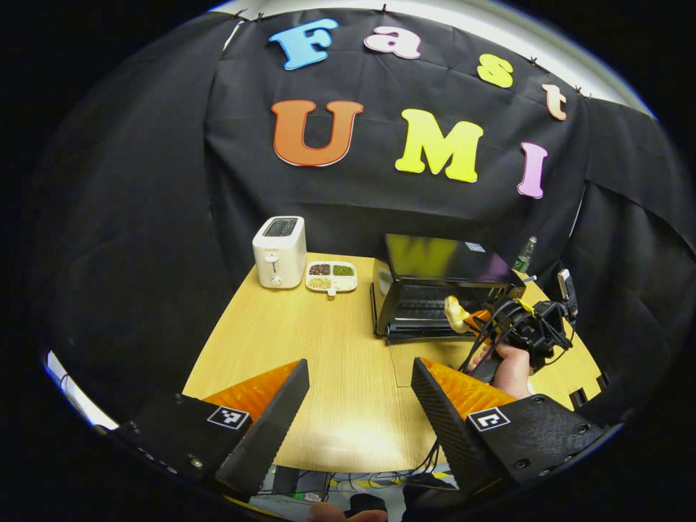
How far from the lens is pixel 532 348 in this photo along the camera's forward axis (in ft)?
0.670

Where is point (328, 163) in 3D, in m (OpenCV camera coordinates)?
(-0.072, -0.370, 0.712)

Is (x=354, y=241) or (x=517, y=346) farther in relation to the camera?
(x=354, y=241)

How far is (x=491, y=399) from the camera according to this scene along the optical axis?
0.249 ft

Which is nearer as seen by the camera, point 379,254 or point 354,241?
point 379,254

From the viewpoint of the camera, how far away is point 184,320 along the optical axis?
65.5cm

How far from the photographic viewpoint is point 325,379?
1.238 feet

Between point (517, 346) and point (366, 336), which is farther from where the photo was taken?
point (366, 336)

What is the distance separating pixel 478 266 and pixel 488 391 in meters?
0.429

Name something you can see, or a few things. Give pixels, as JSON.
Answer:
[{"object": "wooden table", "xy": [311, 362]}, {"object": "electric oven", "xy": [438, 290]}]

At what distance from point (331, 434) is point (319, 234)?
0.709 meters

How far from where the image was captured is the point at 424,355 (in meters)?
0.440

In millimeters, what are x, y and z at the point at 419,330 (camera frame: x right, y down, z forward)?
(154, 172, 468)

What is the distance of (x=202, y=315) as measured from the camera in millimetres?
739

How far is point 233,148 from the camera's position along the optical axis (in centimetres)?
62.2

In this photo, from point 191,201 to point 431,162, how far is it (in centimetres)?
83.5

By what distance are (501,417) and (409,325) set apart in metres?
0.432

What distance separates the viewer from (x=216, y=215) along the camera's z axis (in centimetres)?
72.2
